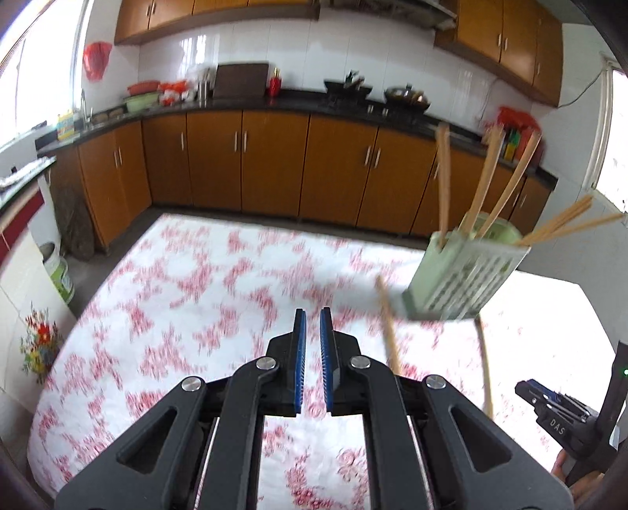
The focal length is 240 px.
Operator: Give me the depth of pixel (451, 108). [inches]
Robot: 56.9
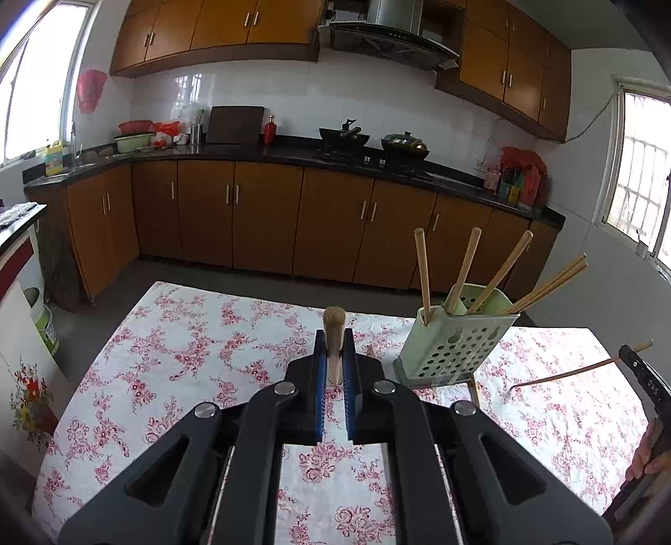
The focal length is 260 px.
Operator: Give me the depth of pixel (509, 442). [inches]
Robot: 1.8
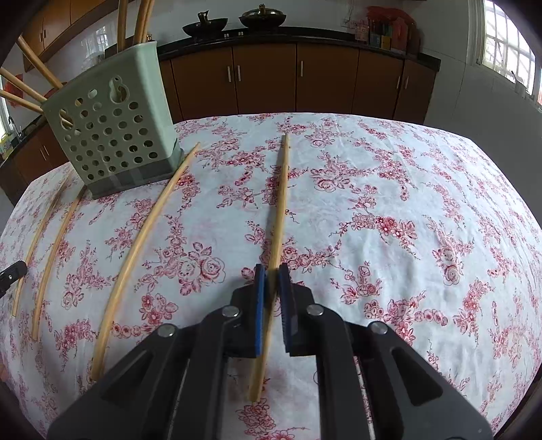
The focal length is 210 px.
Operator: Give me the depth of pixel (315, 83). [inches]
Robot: 43.4
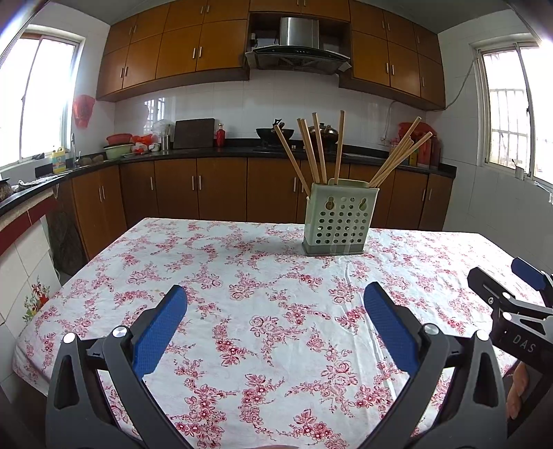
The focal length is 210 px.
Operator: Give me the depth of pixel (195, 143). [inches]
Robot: 73.0
